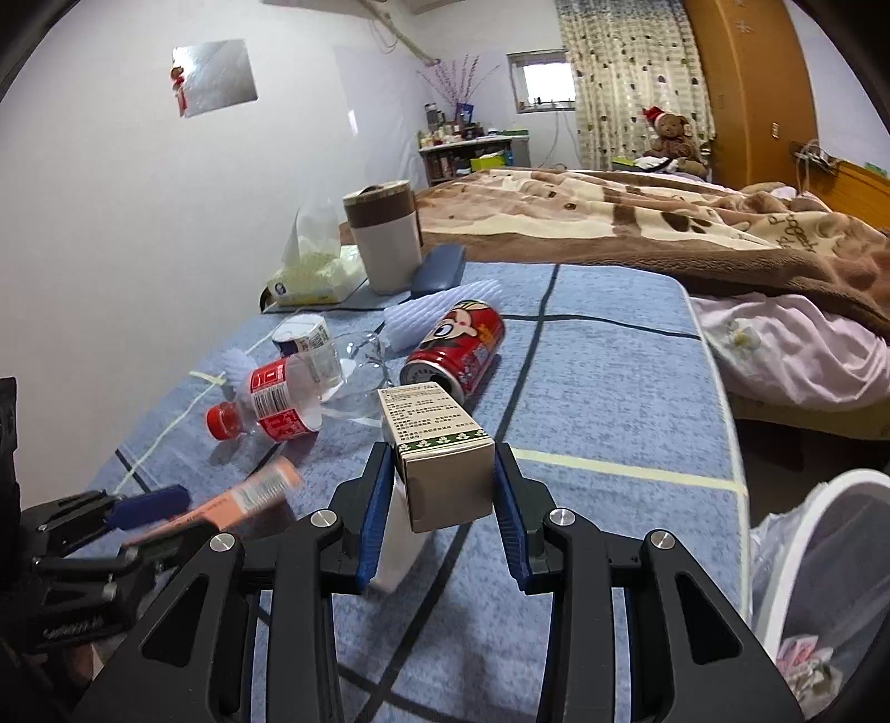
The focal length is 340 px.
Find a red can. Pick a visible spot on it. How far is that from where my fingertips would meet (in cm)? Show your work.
Where the fingertips would meet: at (439, 463), depth ≈ 12.9 cm
Red can: at (455, 355), depth ≈ 22.0 cm
Ahead = object depth - fingertip depth = 22.0 - 12.9 = 9.1 cm
Right of the fingertips ≈ 1.1 cm
Down from the fingertips ≈ -4.5 cm
Distance = √(ahead² + right² + down²) = √(9.1² + 1.1² + (-4.5)²) = 10.2 cm
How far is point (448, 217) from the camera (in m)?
0.86
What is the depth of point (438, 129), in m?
2.14
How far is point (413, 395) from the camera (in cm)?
14.7
